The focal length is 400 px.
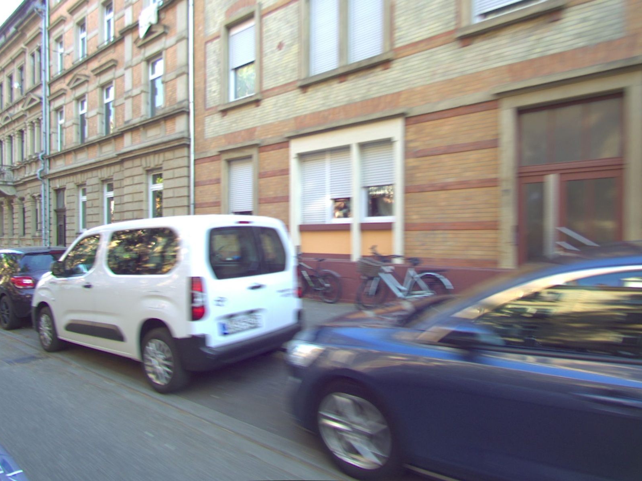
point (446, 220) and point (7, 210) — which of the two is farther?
point (7, 210)

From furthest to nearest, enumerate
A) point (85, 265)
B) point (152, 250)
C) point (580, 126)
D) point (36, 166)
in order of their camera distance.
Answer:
point (36, 166) → point (580, 126) → point (85, 265) → point (152, 250)

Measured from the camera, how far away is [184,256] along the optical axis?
3769 millimetres

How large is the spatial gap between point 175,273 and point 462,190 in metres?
5.54

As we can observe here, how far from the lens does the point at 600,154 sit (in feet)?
21.0

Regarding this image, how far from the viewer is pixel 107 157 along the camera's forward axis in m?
15.3

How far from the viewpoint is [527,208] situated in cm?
699

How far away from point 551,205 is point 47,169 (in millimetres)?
21310

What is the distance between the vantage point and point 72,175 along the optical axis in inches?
680

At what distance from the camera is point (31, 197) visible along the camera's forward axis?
20.2m

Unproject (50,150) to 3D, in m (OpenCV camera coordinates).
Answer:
(-13.38, -4.32, 19.07)

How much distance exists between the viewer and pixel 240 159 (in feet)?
36.1

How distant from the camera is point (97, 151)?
15.9m

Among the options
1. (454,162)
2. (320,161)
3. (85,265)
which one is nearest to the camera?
(85,265)

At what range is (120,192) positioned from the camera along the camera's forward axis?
14.8 m

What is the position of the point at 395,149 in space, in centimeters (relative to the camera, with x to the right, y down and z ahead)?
(148, -178, 812)

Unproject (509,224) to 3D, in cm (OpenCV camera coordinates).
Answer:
(318, -27, 696)

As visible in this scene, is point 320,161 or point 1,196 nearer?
point 320,161

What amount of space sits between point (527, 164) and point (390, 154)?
2575 mm

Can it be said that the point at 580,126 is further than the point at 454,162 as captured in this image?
No

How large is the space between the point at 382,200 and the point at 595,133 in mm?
3981

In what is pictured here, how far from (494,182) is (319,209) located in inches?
153

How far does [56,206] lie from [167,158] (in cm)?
1029
